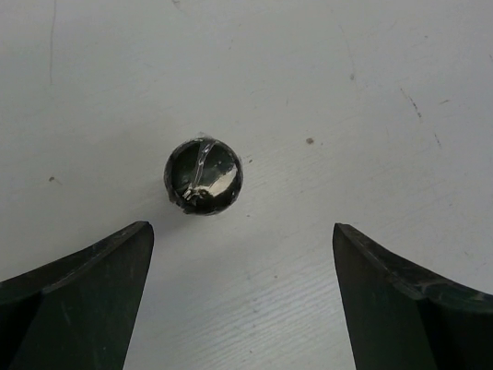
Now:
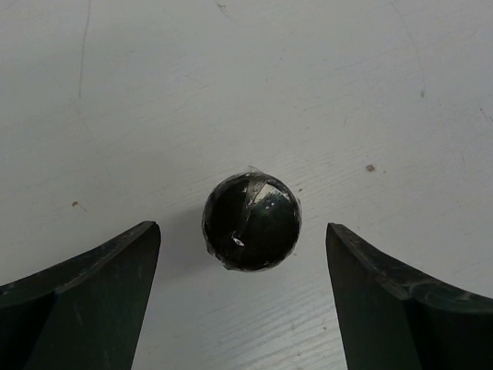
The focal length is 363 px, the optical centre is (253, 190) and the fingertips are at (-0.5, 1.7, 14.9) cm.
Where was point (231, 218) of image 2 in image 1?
[187, 173]
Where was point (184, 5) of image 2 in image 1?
[143, 1]
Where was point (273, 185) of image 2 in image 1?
[219, 147]
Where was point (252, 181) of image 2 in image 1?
[202, 144]
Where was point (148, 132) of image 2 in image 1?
[115, 114]
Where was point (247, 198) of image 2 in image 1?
[199, 157]
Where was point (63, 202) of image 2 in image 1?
[40, 177]
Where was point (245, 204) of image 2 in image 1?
[197, 162]
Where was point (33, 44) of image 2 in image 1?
[4, 36]
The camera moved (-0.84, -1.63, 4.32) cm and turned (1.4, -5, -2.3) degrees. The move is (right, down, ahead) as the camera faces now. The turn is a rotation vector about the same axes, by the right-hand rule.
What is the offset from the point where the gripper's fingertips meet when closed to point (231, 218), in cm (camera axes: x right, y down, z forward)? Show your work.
In image 1: (187, 173)
Lens distortion: small
Corrected for the turn = (187, 173) rotated by (-1.4, 5, 2.3) degrees = (220, 180)
Parallax in y = 180 - 218 = -38 px
Pixels from centre = 180 - 190 = -10 px
Depth = (focal length × move down - pixels from centre × move ahead) / parallax = (363 × (-1.63) - (-10) × 4.32) / (-38) = (-591.69 - (-43.2)) / (-38) = -548.49 / (-38) = 14.4 cm
Right of the camera = (x - centre x) × depth / focal length = (231 - 253) × 14.4 / 363 = -0.9 cm
Down from the camera = (y - centre y) × depth / focal length = (218 - 190) × 14.4 / 363 = 1.1 cm
From the fingertips = (right, down, depth) - fingertips = (-0.9, 1.1, 14.4) - (-0.5, 1.7, 14.9) = (-0.4, -0.6, -0.5) cm
Would the fingertips close on that exact spot? yes
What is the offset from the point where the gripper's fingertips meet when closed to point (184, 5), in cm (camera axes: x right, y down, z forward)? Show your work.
In image 1: (143, 1)
Lens distortion: small
Corrected for the turn = (143, 1) rotated by (-1.4, 5, 2.3) degrees = (185, 12)
Parallax in y = 12 - 5 = 7 px, too small to triangulate
Estimated depth ≈ 26.3 cm
Right of the camera ≈ -5.1 cm
Down from the camera ≈ -13.6 cm
From the fingertips = (right, down, depth) - fingertips = (-5.1, -13.6, 26.3) - (-0.5, 1.7, 14.9) = (-4.6, -15.3, 11.4) cm
Would the fingertips close on that exact spot? no
